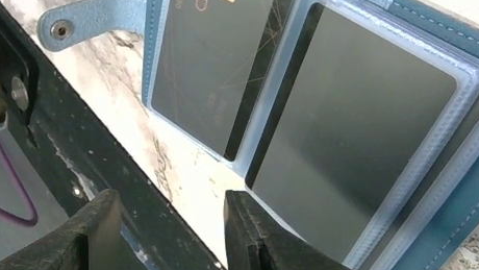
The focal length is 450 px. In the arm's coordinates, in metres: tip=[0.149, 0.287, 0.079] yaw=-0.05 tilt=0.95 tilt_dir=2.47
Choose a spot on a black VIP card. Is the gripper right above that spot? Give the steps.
Black VIP card: at (228, 7)
Where the gripper would land: (274, 154)
Error right in the image ≈ -0.027 m
Error up in the image ≈ 0.055 m
Image right, in the arm's axes = (cos(yaw), sin(yaw)) = (cos(-0.05), sin(-0.05)) = (0.999, -0.050)
Image up, in the arm's axes = (-sin(yaw), cos(yaw)) = (0.050, 0.999)
Move = error right × image right + error up × image up = -0.027 × (0.999, -0.050) + 0.055 × (0.050, 0.999) = (-0.024, 0.056) m
Target = tip + move = (0.149, 0.287) + (-0.024, 0.056) = (0.125, 0.343) m
Distance to move = √((-0.024)² + 0.056²) = 0.061 m
Lined up (within 0.02 m)? 0.061 ≥ 0.02, so no
